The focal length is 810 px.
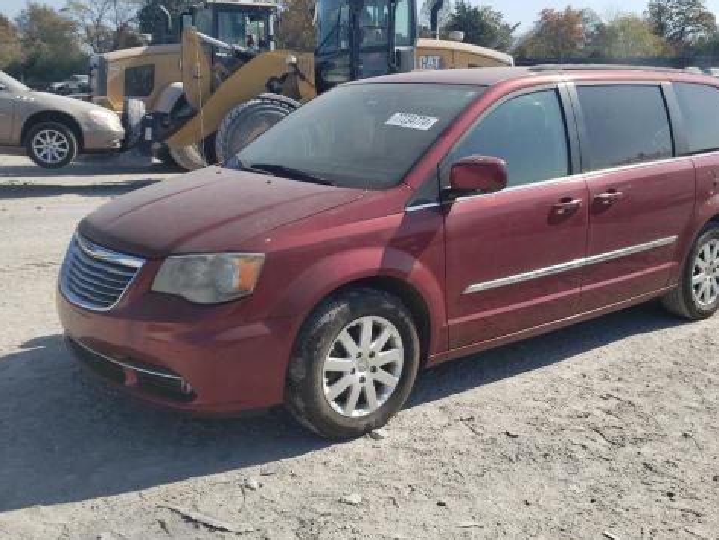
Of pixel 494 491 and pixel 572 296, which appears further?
pixel 572 296

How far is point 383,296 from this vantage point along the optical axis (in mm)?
3968

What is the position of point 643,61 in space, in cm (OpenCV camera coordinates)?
(1990, -1457, 5637)

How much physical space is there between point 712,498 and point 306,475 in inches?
69.3

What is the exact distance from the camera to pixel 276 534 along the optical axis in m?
3.18

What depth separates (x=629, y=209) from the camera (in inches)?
199

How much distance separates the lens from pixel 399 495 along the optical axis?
3.49 meters

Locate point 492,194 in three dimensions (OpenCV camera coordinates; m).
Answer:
(0.72, -0.41, 4.40)

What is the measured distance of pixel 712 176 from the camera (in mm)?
5692

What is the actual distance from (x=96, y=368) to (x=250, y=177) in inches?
52.5

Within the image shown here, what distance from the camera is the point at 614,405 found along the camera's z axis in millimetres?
4440

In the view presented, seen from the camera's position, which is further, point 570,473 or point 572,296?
point 572,296

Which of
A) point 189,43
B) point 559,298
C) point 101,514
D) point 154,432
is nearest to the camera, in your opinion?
point 101,514

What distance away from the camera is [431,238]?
4102 mm

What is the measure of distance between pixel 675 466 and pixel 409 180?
6.14 ft

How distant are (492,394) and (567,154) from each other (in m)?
1.48

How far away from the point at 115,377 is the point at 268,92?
31.7ft

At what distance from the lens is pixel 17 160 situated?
16.9 meters

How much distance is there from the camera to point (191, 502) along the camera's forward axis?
3418 mm

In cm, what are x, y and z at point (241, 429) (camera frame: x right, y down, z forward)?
(-59, 80, 412)

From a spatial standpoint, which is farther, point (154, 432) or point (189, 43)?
point (189, 43)

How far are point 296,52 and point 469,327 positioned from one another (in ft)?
32.5

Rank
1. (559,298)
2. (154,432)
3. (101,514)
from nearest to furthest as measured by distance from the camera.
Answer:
(101,514) → (154,432) → (559,298)
